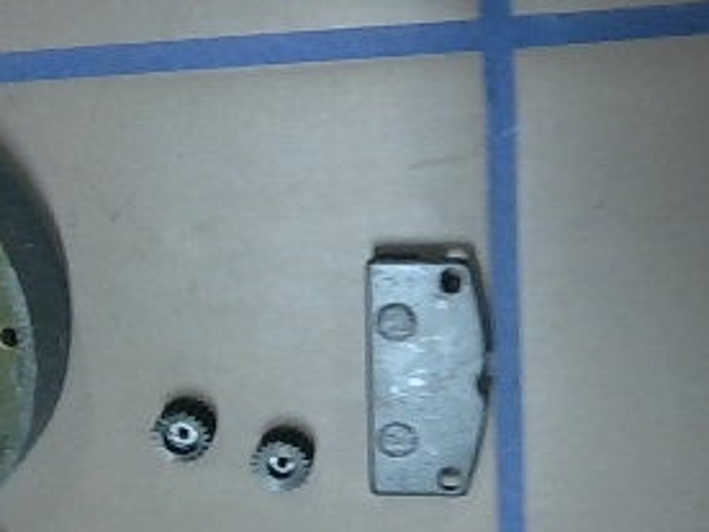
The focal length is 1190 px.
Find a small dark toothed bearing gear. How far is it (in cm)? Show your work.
Location: (183, 427)
Edges: (164, 449), (208, 406)
Span in the image = √((208 - 164)² + (449 - 406)²) = 62 px
Actual span ≈ 2.3 cm
Depth = focal length · actual span / span in the image = 1190 · 2.3 / 62 = 44.1 cm
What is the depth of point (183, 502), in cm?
44.5
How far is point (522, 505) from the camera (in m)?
0.430
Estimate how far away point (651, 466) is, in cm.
41.9
